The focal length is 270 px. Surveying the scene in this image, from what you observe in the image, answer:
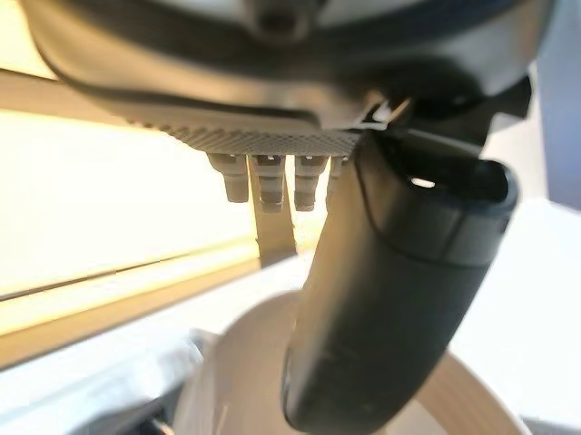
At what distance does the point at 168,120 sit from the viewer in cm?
6.3

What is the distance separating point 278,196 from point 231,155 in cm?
5.1

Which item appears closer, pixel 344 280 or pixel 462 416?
pixel 344 280

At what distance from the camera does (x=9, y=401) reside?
198mm

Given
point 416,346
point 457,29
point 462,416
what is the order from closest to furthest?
point 457,29, point 416,346, point 462,416

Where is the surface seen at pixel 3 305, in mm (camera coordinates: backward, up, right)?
(-303, -85, -336)

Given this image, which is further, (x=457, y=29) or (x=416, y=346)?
(x=416, y=346)

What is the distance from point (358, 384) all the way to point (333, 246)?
37 mm

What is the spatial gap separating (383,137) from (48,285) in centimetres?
44.9

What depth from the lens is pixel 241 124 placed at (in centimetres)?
6.6

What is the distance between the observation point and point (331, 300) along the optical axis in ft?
0.217

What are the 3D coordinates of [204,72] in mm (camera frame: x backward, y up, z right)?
(-48, 27, -17)

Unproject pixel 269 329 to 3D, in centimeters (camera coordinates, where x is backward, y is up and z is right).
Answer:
(-17.3, -6.3, -2.2)

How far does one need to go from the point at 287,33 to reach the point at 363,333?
6.0 cm

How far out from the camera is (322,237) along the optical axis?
0.071 metres

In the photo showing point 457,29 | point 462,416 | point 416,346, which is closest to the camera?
point 457,29

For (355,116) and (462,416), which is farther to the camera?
(462,416)

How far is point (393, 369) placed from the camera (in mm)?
67

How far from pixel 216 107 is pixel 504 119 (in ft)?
0.189

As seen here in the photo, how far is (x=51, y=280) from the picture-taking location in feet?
1.133

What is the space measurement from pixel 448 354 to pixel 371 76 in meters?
0.166

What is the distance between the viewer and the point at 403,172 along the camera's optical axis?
0.171 feet

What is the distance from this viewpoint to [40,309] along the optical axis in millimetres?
332
